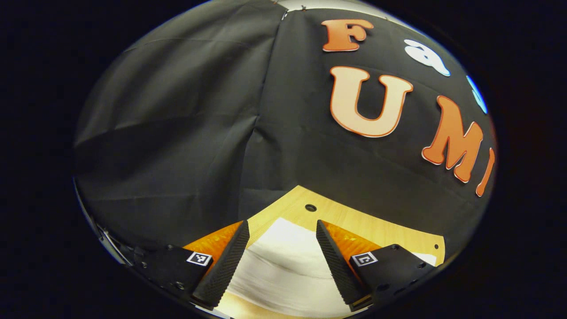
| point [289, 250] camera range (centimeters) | 33.0 |
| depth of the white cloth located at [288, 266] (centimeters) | 27.3 |
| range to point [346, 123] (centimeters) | 52.2 |
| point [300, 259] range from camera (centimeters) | 30.0 |
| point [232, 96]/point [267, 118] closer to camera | point [232, 96] |
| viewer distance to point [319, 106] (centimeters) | 56.3 |
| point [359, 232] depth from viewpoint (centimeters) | 42.6 |
